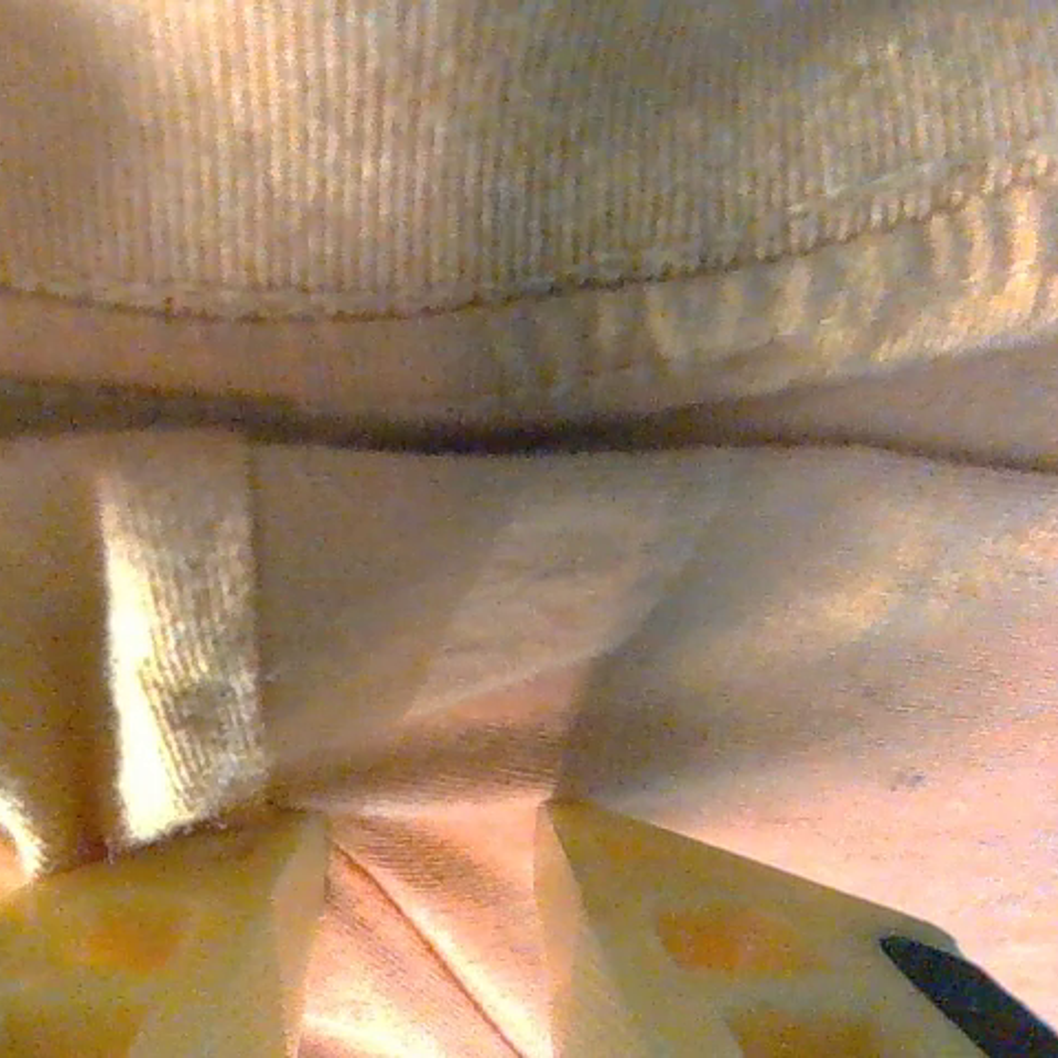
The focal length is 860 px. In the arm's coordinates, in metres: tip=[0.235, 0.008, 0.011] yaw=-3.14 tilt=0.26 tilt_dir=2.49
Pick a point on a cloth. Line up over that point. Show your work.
Cloth: pixel (95, 292)
Where the gripper would land: (422, 838)
Error right in the picture ≈ -0.021 m
Error up in the picture ≈ 0.062 m
Picture right, in the arm's axes = (cos(yaw), sin(yaw)) = (cos(-3.14), sin(-3.14)) = (-1.000, -0.002)
Picture up, in the arm's axes = (-sin(yaw), cos(yaw)) = (0.002, -1.000)
Move = error right * picture right + error up * picture up = -0.021 * (-1.000, -0.002) + 0.062 * (0.002, -1.000) = (0.021, -0.062) m
Target = tip + move = (0.235, 0.008) + (0.021, -0.062) = (0.256, -0.054) m
Length of the move = sqrt(0.021^2 + (-0.062)^2) = 0.065 m
Lined up to begin with (within 0.02 m)? 0.065 >= 0.02, so no
